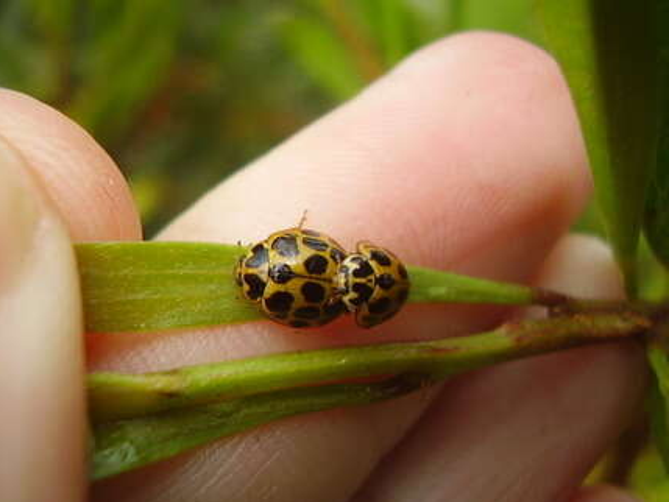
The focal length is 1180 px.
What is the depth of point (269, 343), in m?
0.077
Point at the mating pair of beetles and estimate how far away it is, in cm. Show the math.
Position in the image: (322, 279)
Opposite edges: (234, 272), (407, 289)
Apparent size = √((407 − 234)² + (289 − 272)²) = 174 px
Real size ≈ 1.1 cm
Distance from the camera = focal length × real size ÷ apparent size = 1180 × 1.1 ÷ 174 = 7.5 cm
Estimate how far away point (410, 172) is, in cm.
8.5
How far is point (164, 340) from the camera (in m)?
0.073
